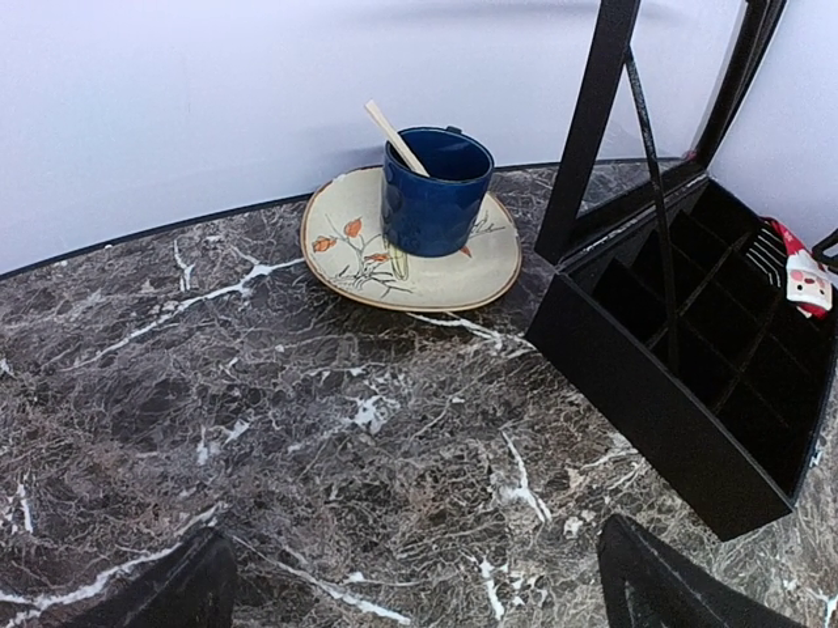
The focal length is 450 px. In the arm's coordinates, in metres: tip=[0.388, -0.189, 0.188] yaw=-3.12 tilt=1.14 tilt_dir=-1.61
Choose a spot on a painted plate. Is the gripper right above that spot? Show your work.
Painted plate: at (347, 254)
Spot straight below the gripper: (378, 605)
Error right in the image: about -0.035 m
Error up in the image: about 0.273 m
Image right, in the arm's axes = (cos(yaw), sin(yaw)) = (cos(-3.12), sin(-3.12)) = (-1.000, -0.022)
Image up, in the arm's axes = (-sin(yaw), cos(yaw)) = (0.022, -1.000)
Move = error right * image right + error up * image up = -0.035 * (-1.000, -0.022) + 0.273 * (0.022, -1.000) = (0.041, -0.272) m
Target = tip + move = (0.388, -0.189) + (0.041, -0.272) = (0.429, -0.461) m
Distance to move = sqrt(0.041^2 + (-0.272)^2) = 0.275 m
Lined up (within 0.02 m)? 0.275 >= 0.02, so no
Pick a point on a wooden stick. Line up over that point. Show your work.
Wooden stick: at (390, 134)
Spot straight below the gripper: (378, 605)
Error right in the image: about -0.007 m (measured in the arm's xy plane; from this camera angle, the point appears right of the landing spot)
Error up in the image: about 0.319 m
Image right, in the arm's axes = (cos(yaw), sin(yaw)) = (cos(-3.12), sin(-3.12)) = (-1.000, -0.022)
Image up, in the arm's axes = (-sin(yaw), cos(yaw)) = (0.022, -1.000)
Move = error right * image right + error up * image up = -0.007 * (-1.000, -0.022) + 0.319 * (0.022, -1.000) = (0.014, -0.319) m
Target = tip + move = (0.388, -0.189) + (0.014, -0.319) = (0.402, -0.508) m
Distance to move = sqrt(0.014^2 + (-0.319)^2) = 0.319 m
Lined up before moving (within 0.02 m)? 0.319 >= 0.02, so no
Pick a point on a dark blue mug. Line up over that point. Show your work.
Dark blue mug: at (428, 212)
Spot straight below the gripper: (378, 605)
Error right in the image: about 0.028 m
Error up in the image: about 0.269 m
Image right, in the arm's axes = (cos(yaw), sin(yaw)) = (cos(-3.12), sin(-3.12)) = (-1.000, -0.022)
Image up, in the arm's axes = (-sin(yaw), cos(yaw)) = (0.022, -1.000)
Move = error right * image right + error up * image up = 0.028 * (-1.000, -0.022) + 0.269 * (0.022, -1.000) = (-0.022, -0.270) m
Target = tip + move = (0.388, -0.189) + (-0.022, -0.270) = (0.366, -0.459) m
Distance to move = sqrt((-0.022)^2 + (-0.270)^2) = 0.271 m
Lined up before moving (within 0.02 m)? 0.271 >= 0.02, so no
